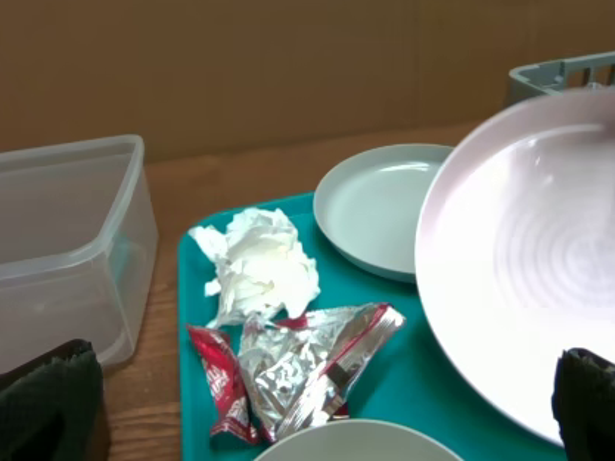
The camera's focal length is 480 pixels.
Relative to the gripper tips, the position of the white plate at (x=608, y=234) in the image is higher.
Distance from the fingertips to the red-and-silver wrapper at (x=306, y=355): 18.9 cm.
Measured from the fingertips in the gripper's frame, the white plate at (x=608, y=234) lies 15.7 cm right, 6.4 cm down and 16.0 cm forward.
